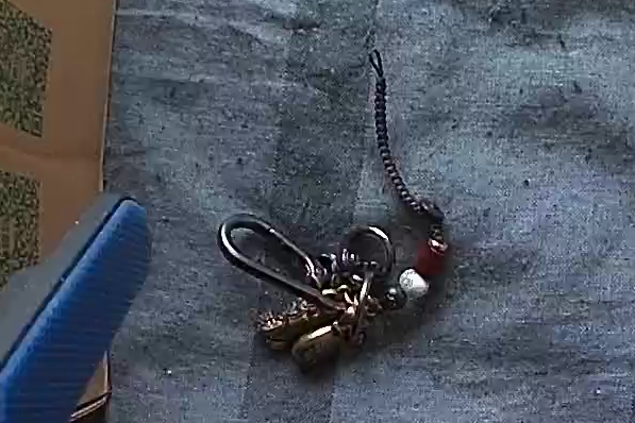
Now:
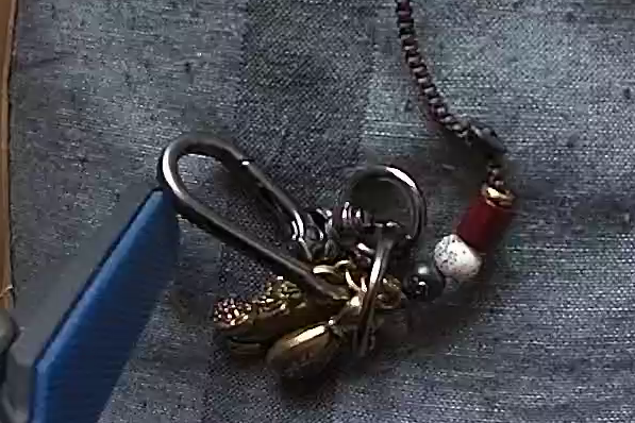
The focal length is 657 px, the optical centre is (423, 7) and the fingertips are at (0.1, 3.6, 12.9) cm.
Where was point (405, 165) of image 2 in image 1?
[382, 226]
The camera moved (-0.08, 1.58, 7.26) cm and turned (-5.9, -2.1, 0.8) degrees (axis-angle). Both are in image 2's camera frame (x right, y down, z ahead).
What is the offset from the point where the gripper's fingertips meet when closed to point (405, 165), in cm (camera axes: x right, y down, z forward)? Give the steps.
In image 1: (382, 226)
Lens distortion: too large to triangulate
Estimated depth ≈ 11.9 cm
Right of the camera = (x - centre x) × depth / focal length = (405 - 423) × 11.9 / 657 = -0.3 cm
Down from the camera = (y - centre y) × depth / focal length = (165 - 7) × 11.9 / 657 = 2.9 cm
From the fingertips = (right, down, depth) - fingertips = (-0.3, 2.9, 11.9) - (0.1, 3.6, 12.9) = (-0.4, -0.7, -1.0) cm
Between the fingers? yes
